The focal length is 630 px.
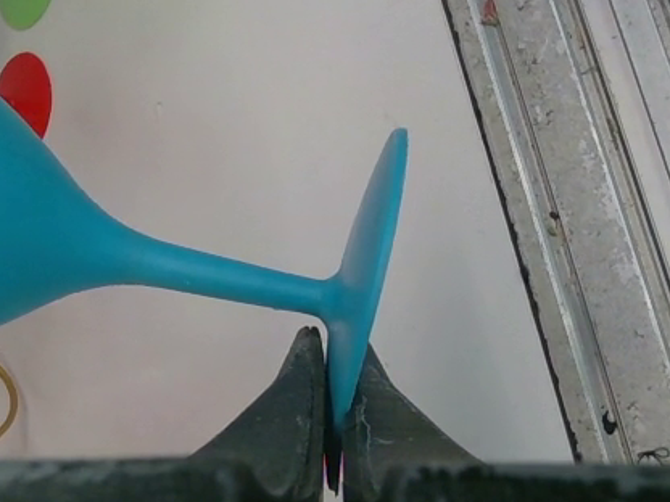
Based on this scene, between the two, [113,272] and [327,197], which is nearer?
[113,272]

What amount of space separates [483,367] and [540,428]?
32 mm

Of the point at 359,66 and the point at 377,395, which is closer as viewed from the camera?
the point at 377,395

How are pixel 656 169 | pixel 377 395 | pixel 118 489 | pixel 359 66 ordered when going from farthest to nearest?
pixel 359 66 > pixel 656 169 > pixel 377 395 > pixel 118 489

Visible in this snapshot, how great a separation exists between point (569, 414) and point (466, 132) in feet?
0.396

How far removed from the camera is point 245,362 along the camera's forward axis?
0.328m

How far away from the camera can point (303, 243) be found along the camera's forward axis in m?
0.309

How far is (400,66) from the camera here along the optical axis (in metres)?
0.282

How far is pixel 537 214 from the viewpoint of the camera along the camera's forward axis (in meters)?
0.246

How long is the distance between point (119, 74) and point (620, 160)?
298mm

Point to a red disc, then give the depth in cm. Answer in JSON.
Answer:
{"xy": [23, 90], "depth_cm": 44.8}

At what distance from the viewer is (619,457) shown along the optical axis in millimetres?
226

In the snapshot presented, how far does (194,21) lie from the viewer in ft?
1.167

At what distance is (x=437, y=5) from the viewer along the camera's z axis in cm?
27.3

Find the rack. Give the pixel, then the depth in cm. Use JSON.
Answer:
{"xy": [15, 399], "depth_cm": 44.5}

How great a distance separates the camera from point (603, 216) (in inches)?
9.12

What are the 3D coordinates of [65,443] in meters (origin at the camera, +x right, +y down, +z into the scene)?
(-0.179, 0.128, 0.414)

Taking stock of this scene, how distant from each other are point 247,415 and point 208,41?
29.6 centimetres

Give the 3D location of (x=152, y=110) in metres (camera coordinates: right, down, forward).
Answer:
(-0.108, -0.083, 0.373)
